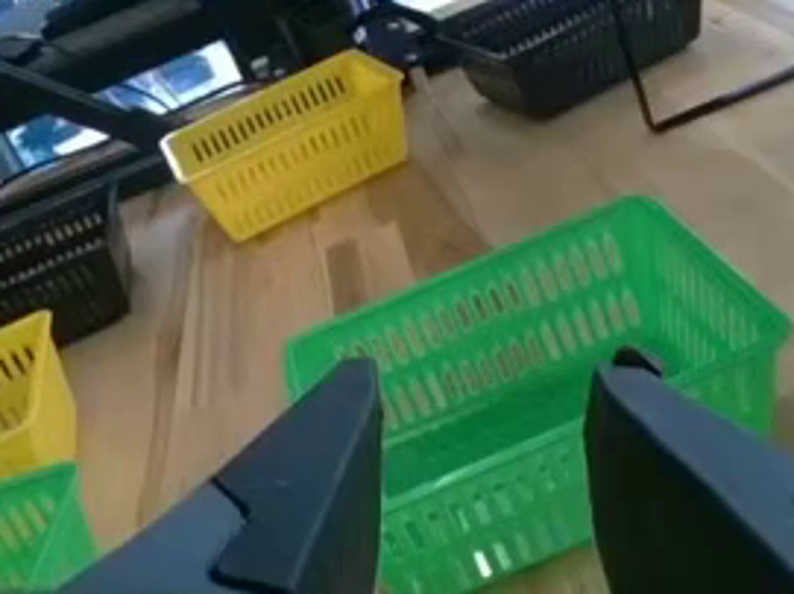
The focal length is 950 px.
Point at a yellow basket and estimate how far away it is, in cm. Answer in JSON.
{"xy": [279, 153], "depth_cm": 58.7}
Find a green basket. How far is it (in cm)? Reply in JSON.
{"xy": [487, 343], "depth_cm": 37.9}
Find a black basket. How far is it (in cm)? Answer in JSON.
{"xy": [566, 51], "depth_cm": 60.1}
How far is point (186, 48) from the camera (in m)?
1.154
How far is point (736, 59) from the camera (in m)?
0.585
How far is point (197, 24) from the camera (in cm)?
114.5
